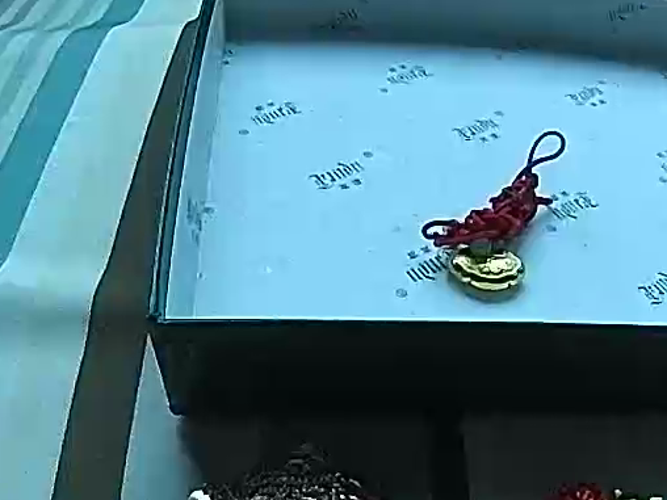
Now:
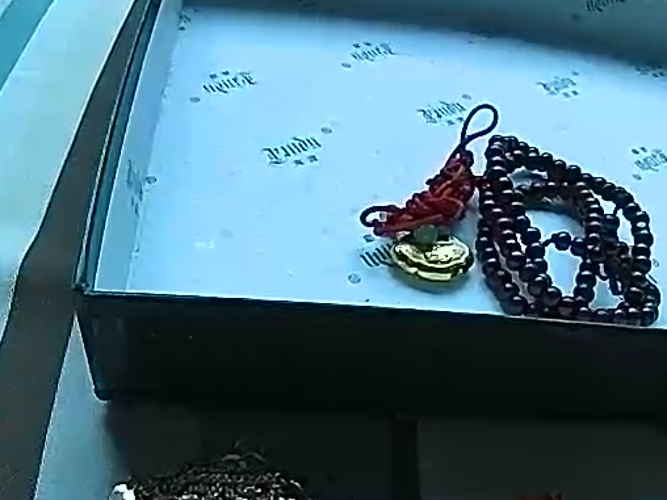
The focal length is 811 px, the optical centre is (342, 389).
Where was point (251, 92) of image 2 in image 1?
[296, 121]
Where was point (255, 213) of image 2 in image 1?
[307, 237]
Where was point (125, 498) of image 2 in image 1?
out of view
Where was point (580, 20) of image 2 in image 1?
[606, 30]
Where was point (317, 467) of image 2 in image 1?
[373, 466]
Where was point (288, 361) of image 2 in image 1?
[343, 373]
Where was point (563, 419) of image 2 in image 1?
[598, 413]
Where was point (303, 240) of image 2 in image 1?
[352, 260]
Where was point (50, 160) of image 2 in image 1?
[113, 197]
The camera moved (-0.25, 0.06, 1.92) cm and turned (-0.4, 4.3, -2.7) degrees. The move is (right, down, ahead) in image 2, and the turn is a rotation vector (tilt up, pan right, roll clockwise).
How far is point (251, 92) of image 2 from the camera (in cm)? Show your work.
Same point in image 1: (296, 121)
Lens distortion: too large to triangulate
Depth by eye ≈ 25.6 cm
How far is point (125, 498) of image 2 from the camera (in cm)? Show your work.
Same point in image 1: out of view, so can't triangulate
Depth by eye ≈ 16.3 cm
